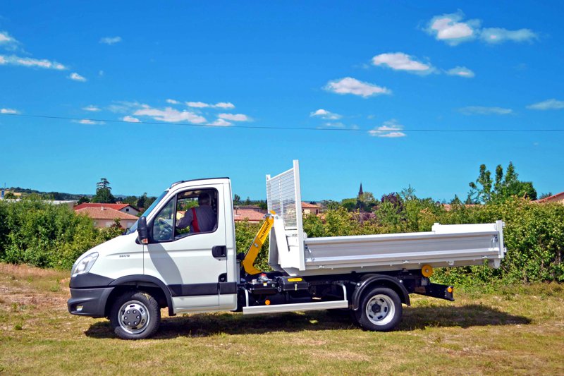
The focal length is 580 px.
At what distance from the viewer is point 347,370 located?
7.36 meters

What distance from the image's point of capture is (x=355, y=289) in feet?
31.6

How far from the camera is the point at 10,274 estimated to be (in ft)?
65.7

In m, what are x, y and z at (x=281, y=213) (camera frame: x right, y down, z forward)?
(-0.01, 0.46, 10.41)

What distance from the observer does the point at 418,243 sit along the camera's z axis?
32.1 feet

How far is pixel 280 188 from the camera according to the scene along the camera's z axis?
10.5 metres

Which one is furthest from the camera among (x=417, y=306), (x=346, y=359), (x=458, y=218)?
(x=458, y=218)

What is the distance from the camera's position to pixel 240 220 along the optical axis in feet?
62.4

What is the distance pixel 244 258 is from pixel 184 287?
50.7 inches

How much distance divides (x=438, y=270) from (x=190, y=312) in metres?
9.75

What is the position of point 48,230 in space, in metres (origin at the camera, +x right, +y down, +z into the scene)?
(-9.73, 1.77, 24.16)

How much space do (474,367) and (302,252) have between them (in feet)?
10.2

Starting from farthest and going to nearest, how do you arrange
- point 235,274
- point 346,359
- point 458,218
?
1. point 458,218
2. point 235,274
3. point 346,359

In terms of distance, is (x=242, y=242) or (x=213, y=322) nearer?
(x=213, y=322)

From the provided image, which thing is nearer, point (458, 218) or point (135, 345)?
point (135, 345)

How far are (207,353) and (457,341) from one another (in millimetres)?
3930

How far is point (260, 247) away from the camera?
33.3 feet

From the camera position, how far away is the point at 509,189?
127ft

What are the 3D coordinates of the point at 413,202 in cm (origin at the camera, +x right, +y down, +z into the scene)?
(608, 65, 2673)

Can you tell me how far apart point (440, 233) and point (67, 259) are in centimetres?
1660

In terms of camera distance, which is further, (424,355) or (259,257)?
(259,257)

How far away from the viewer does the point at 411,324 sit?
1050 centimetres

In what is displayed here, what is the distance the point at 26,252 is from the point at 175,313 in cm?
1681
